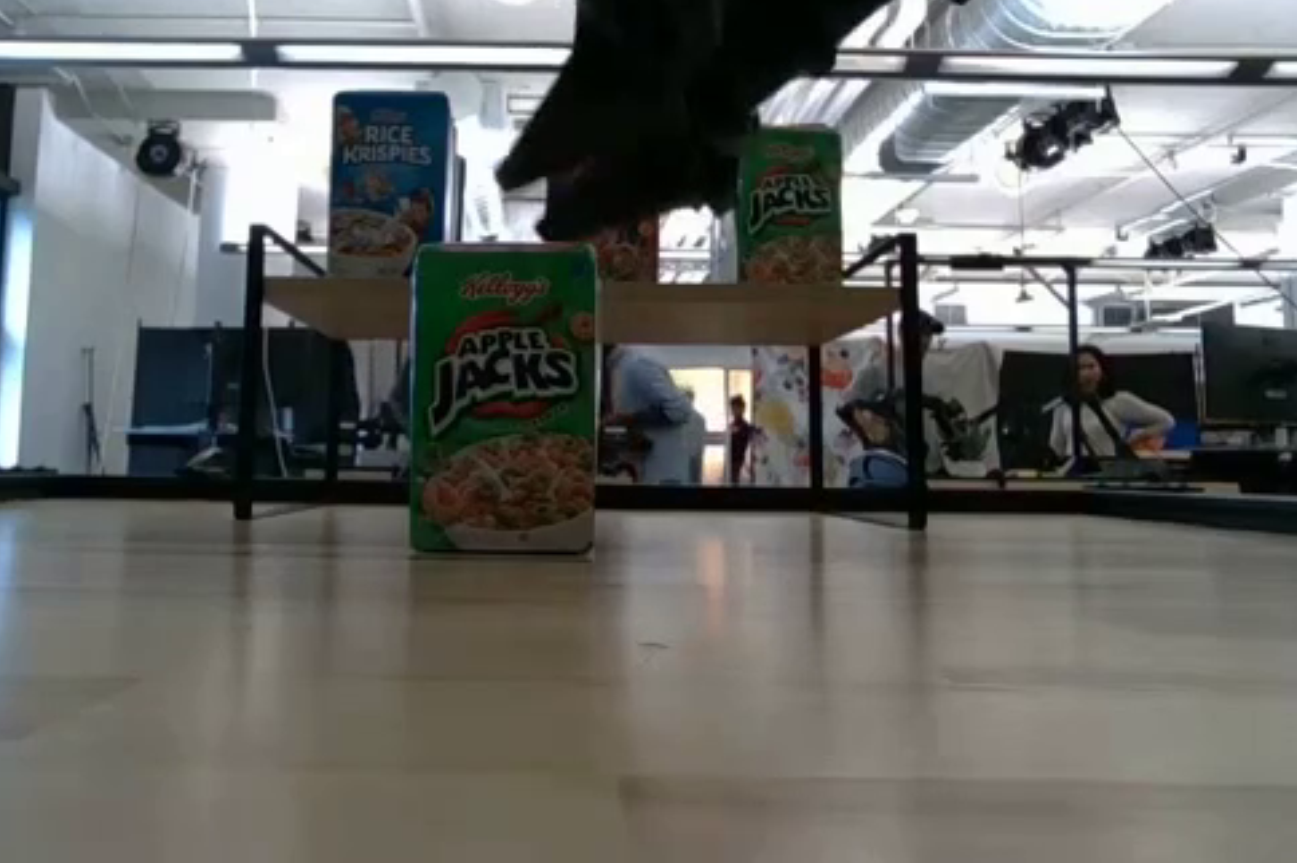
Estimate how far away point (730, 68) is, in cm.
34.5
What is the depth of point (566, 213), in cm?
40.6
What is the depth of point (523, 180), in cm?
34.8
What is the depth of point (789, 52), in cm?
35.2
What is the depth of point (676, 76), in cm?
32.4
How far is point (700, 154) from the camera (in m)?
0.43
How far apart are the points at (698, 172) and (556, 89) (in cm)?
13.6
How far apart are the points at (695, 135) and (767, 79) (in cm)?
6.1
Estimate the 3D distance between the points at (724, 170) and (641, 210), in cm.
5.5
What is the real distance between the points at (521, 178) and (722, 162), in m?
0.12
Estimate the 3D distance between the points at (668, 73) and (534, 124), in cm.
5.7
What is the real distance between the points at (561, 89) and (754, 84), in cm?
7.8
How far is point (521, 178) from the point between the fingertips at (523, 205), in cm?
3.4
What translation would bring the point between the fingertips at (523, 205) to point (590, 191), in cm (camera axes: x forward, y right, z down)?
2.5, 3.0, -1.1
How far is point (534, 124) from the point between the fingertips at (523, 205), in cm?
4.4
